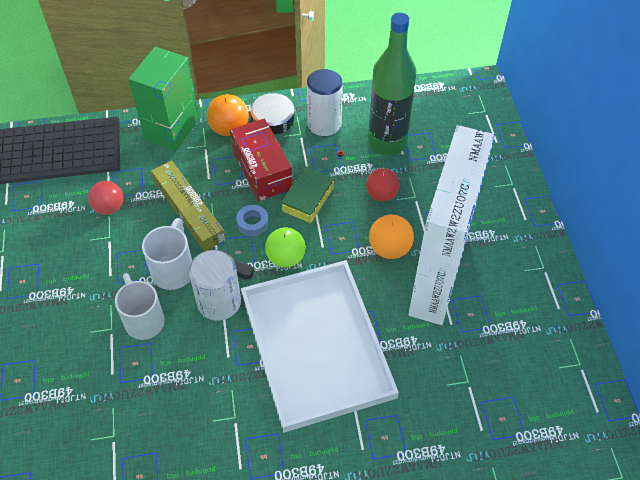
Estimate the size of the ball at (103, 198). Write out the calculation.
Real size ≈ 5.8 cm
Endpoints: (88, 198), (122, 198)
Size in the image = 122 - 88 = 34 px
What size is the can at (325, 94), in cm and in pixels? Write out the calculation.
Real size ≈ 12.9 cm
Endpoints: (325, 69), (325, 135)
Size in the image = 135 - 69 = 66 px
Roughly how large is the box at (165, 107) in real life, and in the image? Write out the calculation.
Real size ≈ 19.5 cm
Endpoints: (154, 47), (173, 150)
Size in the image = √((173 - 154)² + (150 - 47)²) = 105 px
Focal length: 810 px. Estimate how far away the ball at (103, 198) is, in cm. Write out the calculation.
Distance from the camera = focal length × real size / size in the image = 810 × 5.8 / 34 = 138.2 cm
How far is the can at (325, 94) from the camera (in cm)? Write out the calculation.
Distance from the camera = focal length × real size / size in the image = 810 × 12.9 / 66 = 158.3 cm
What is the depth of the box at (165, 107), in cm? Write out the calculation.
Distance from the camera = focal length × real size / size in the image = 810 × 19.5 / 105 = 150.4 cm
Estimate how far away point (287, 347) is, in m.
1.31
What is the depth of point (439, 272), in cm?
121.1
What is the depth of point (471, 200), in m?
1.14
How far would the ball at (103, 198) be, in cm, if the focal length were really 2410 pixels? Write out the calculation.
Distance from the camera = focal length × real size / size in the image = 2410 × 5.8 / 34 = 411.1 cm
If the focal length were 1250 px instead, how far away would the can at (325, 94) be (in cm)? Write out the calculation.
Distance from the camera = focal length × real size / size in the image = 1250 × 12.9 / 66 = 244.3 cm
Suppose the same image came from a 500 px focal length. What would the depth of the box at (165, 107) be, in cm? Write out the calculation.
Distance from the camera = focal length × real size / size in the image = 500 × 19.5 / 105 = 92.9 cm
